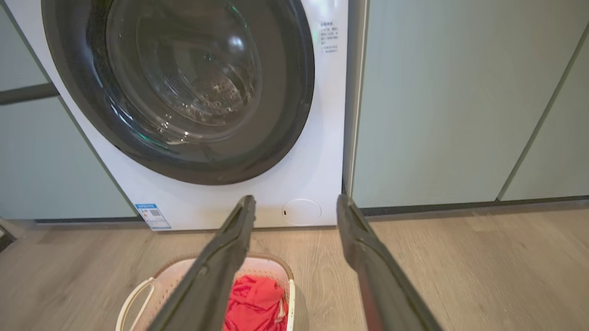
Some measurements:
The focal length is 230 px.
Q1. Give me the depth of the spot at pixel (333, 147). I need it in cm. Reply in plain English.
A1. The distance from the camera to the spot at pixel (333, 147) is 53 cm.

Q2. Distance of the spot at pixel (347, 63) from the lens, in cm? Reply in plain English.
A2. The spot at pixel (347, 63) has a depth from the camera of 44 cm.

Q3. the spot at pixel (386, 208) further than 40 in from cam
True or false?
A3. false

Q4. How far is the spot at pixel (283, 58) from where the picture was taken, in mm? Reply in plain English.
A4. In this image, the depth of the spot at pixel (283, 58) is roughly 396 mm.

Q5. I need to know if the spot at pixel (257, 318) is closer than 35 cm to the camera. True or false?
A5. false

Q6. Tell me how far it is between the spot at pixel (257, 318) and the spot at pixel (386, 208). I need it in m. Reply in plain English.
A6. The real-world distance between the spot at pixel (257, 318) and the spot at pixel (386, 208) is approximately 0.45 m.

